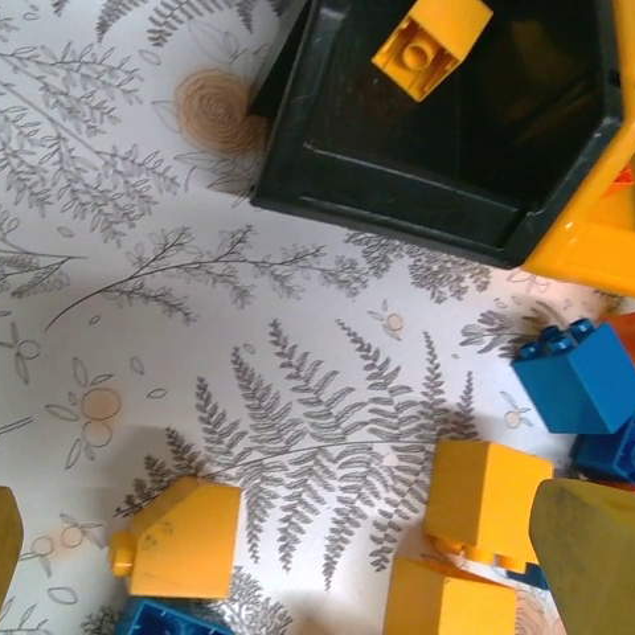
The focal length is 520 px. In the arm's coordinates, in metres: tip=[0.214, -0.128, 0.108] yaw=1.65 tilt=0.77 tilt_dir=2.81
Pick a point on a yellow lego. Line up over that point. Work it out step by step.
Yellow lego: pixel (181, 536)
Where the gripper would land: (192, 483)
Error right in the image: about -0.003 m
Error up in the image: about -0.014 m
Image right, in the arm's axes = (cos(yaw), sin(yaw)) = (cos(1.65), sin(1.65)) = (-0.079, 0.997)
Image up, in the arm's axes = (-sin(yaw), cos(yaw)) = (-0.997, -0.079)
Move = error right * image right + error up * image up = -0.003 * (-0.079, 0.997) + (-0.014) * (-0.997, -0.079) = (0.014, -0.002) m
Goal = tip + move = (0.214, -0.128) + (0.014, -0.002) = (0.228, -0.130) m
Distance to move = sqrt(0.014^2 + (-0.002)^2) = 0.014 m
Lined up to begin with (within 0.02 m)? 0.014 < 0.02, so yes
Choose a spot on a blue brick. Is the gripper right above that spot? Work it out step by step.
Blue brick: pixel (578, 377)
Where the gripper would land: (192, 483)
Error right in the image: about 0.161 m
Error up in the image: about 0.037 m
Image right, in the arm's axes = (cos(yaw), sin(yaw)) = (cos(1.65), sin(1.65)) = (-0.079, 0.997)
Image up, in the arm's axes = (-sin(yaw), cos(yaw)) = (-0.997, -0.079)
Move = error right * image right + error up * image up = 0.161 * (-0.079, 0.997) + 0.037 * (-0.997, -0.079) = (-0.050, 0.158) m
Goal = tip + move = (0.214, -0.128) + (-0.050, 0.158) = (0.164, 0.030) m
Distance to move = sqrt((-0.050)^2 + 0.158^2) = 0.166 m
Lined up (within 0.02 m)? 0.166 >= 0.02, so no
